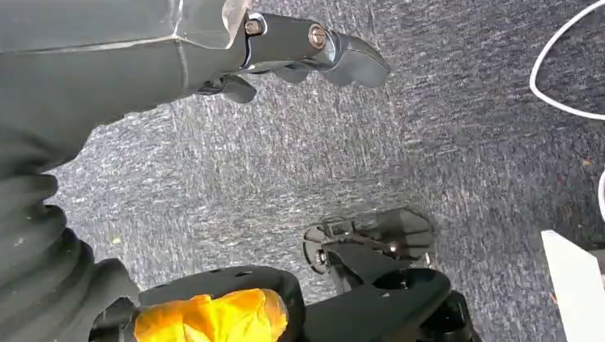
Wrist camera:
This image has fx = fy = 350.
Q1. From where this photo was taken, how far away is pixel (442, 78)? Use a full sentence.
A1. Pixel (442, 78) appears at a camera distance of 0.497m.

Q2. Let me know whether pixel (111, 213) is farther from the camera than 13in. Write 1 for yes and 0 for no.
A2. 1

